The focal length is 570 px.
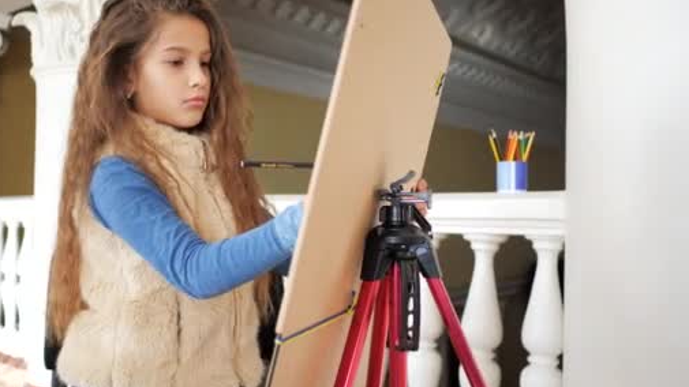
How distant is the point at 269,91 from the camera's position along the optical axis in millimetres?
3984

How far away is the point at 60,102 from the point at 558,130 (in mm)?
5451

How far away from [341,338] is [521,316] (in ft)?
11.6

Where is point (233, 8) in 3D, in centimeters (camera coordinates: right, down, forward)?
(-70, -117, 357)

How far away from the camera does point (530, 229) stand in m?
1.32

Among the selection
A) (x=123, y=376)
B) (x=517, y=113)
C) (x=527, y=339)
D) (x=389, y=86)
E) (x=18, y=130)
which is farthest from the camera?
(x=517, y=113)

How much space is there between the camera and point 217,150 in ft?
3.34

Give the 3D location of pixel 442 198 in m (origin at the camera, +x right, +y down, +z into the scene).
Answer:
(0.25, 0.01, 1.47)

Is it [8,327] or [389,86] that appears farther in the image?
[8,327]

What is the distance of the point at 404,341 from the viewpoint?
71 cm

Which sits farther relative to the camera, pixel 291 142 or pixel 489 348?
pixel 291 142

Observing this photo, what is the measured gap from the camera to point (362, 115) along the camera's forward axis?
0.62 meters

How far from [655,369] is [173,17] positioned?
972mm

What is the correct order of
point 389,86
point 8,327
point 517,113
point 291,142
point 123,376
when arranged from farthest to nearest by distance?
point 517,113
point 291,142
point 8,327
point 123,376
point 389,86

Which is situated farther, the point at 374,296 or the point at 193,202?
the point at 193,202

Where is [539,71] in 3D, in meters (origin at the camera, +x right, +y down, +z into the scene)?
(1.91, -1.20, 5.57)

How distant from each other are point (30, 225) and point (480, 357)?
2.40 m

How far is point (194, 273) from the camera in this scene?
2.32ft

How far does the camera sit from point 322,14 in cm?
378

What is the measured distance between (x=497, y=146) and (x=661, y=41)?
2.74 ft

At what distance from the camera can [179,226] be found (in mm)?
745

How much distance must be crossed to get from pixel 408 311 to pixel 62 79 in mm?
2250

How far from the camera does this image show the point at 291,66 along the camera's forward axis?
400cm
